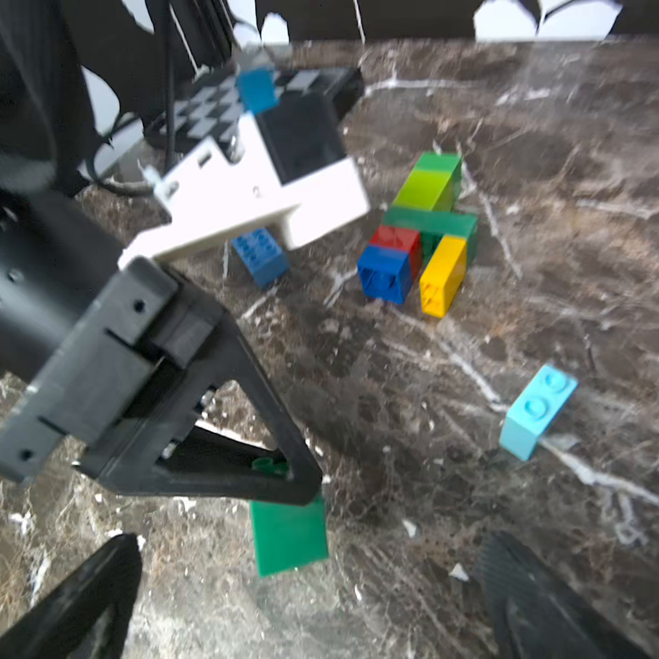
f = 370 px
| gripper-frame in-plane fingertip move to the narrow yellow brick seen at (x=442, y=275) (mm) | right 86 and up 16 |
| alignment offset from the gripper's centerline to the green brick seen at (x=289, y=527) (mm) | left 7 and down 52 |
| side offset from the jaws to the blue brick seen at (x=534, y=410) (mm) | right 105 |
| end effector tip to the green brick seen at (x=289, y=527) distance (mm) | 70 |
